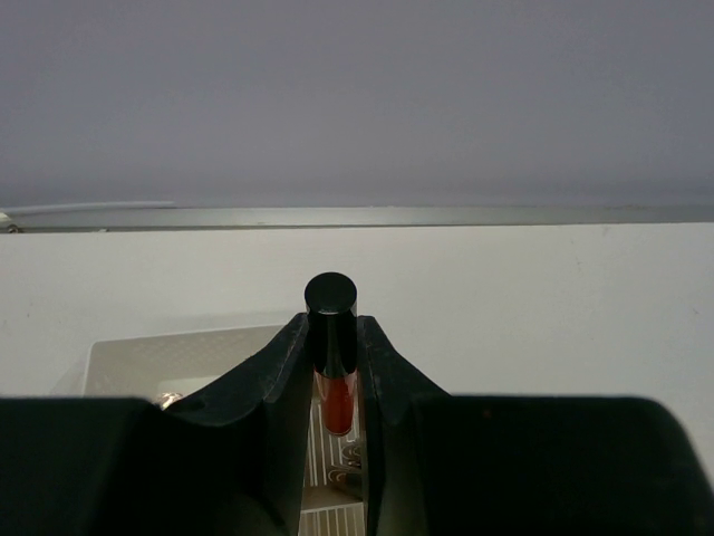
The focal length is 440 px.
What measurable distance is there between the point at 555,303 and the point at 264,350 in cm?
32.8

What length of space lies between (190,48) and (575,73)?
25.6 cm

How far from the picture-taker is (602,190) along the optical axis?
1.367 ft

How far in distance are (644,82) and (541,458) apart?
1.185 feet

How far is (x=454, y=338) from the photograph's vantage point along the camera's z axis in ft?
1.172

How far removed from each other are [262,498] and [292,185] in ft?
1.185

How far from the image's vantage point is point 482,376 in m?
0.343

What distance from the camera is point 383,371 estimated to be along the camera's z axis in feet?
0.310

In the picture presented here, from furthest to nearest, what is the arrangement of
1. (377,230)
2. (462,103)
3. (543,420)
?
(377,230), (462,103), (543,420)

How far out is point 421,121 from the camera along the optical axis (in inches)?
13.16

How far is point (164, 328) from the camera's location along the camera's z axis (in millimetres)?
358

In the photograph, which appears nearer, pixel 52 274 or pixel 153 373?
pixel 153 373

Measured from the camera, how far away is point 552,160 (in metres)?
0.377

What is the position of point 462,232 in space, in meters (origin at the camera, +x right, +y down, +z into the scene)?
(0.101, -0.039, 0.404)

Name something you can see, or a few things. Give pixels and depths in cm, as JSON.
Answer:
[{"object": "black-capped red tube", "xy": [331, 297], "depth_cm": 12.4}]

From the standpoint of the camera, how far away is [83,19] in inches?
10.08

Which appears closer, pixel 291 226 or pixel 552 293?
pixel 552 293

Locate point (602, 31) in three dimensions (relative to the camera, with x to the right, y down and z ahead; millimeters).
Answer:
(154, -150, 266)
